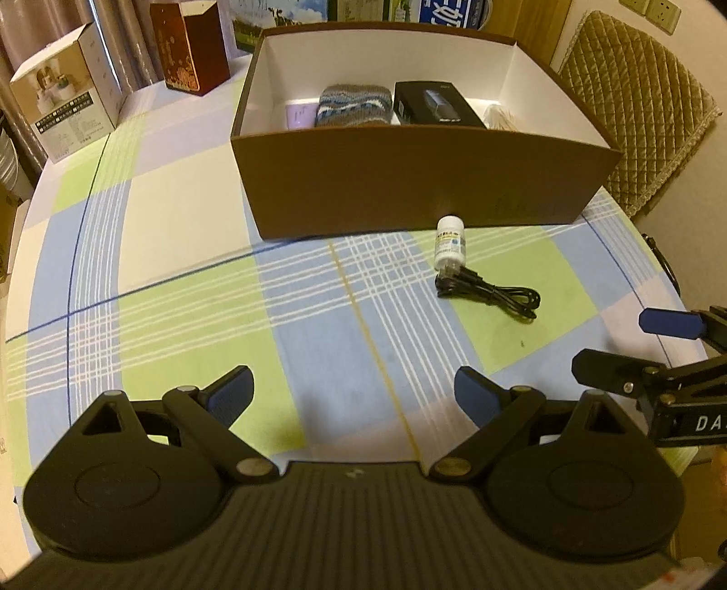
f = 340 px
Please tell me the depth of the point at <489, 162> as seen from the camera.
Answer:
238 mm
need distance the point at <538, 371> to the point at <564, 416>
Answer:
196 mm
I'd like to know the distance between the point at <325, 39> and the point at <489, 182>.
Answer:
272 mm
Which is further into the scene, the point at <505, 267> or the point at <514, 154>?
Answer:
The point at <505, 267>
